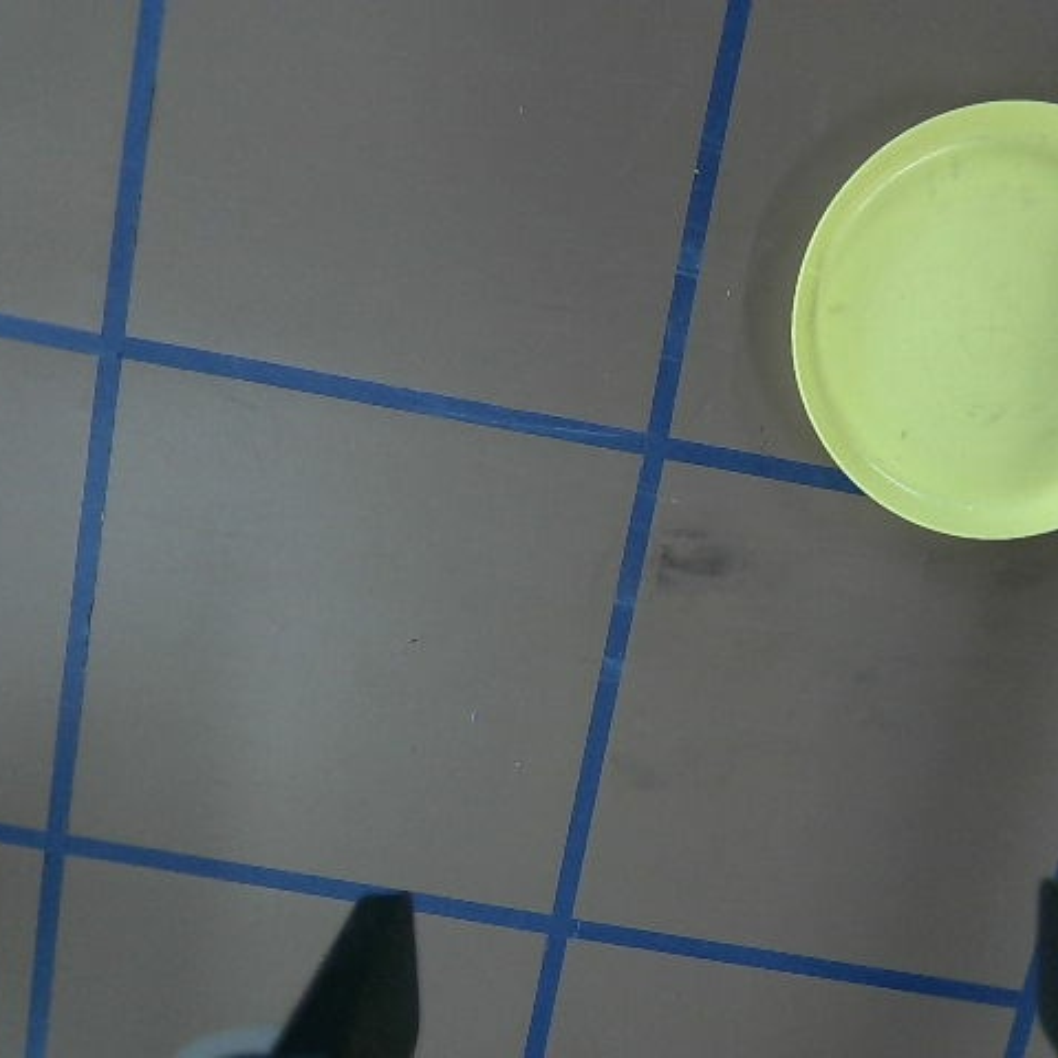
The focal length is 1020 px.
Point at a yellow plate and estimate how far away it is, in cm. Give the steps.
Location: (1006, 298)
Opposite edges: (1006, 102), (1006, 536)
Size in the image = 536 - 102 = 434 px
True size ≈ 18.5 cm
Distance = focal length * true size / size in the image = 1020 * 18.5 / 434 = 43.5 cm
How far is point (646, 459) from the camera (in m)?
0.46
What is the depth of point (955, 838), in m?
0.49
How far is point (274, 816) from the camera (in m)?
0.49
